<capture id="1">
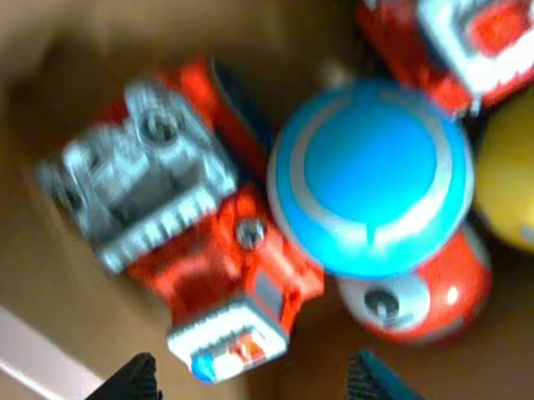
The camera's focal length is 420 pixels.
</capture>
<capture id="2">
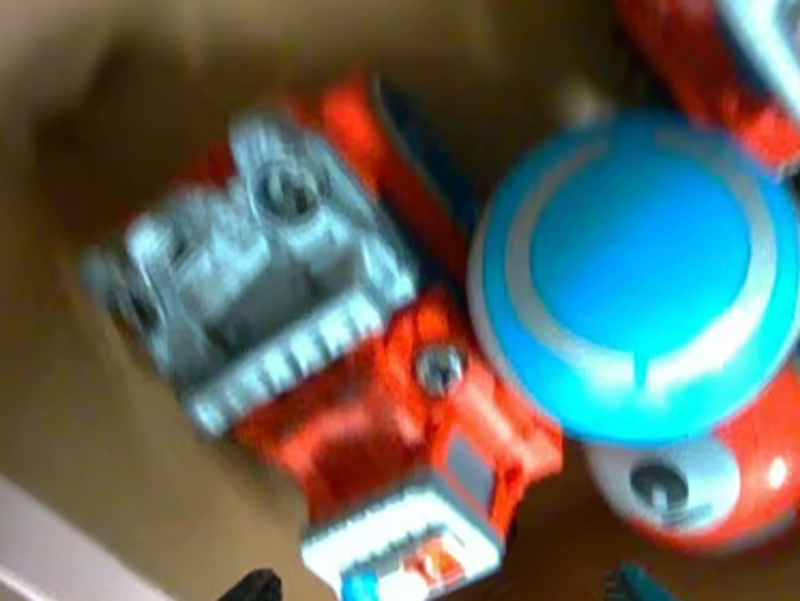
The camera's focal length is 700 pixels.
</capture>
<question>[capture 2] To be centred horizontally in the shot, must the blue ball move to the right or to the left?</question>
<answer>left</answer>
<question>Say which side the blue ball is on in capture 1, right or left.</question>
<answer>right</answer>
